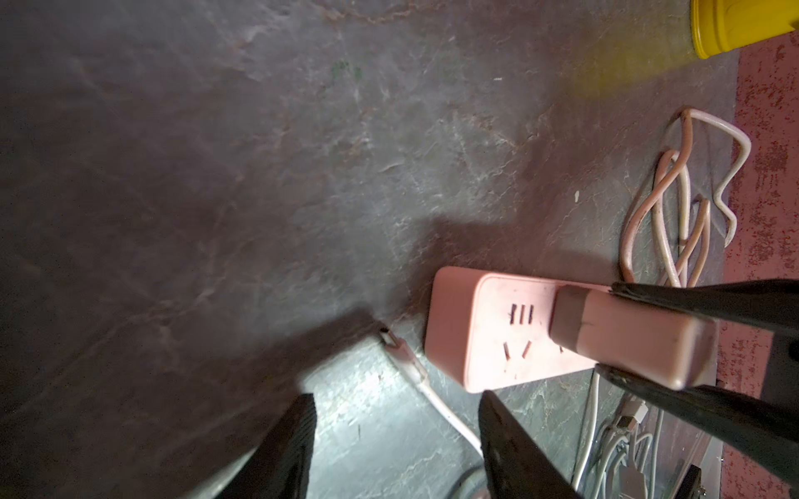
[INFO] left/right shift for the pink power strip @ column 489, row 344: Right: 3.6 centimeters.
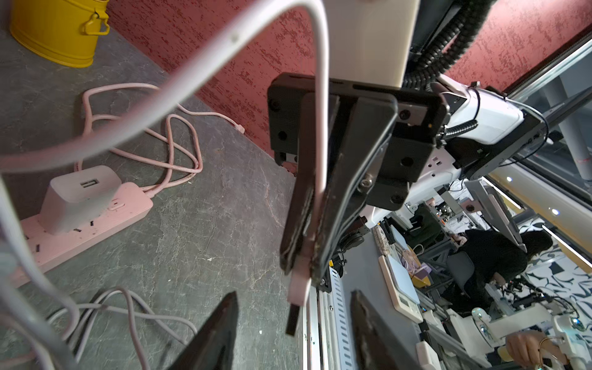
[INFO] left/right shift for the pink power strip: Left: 22.2 centimeters.
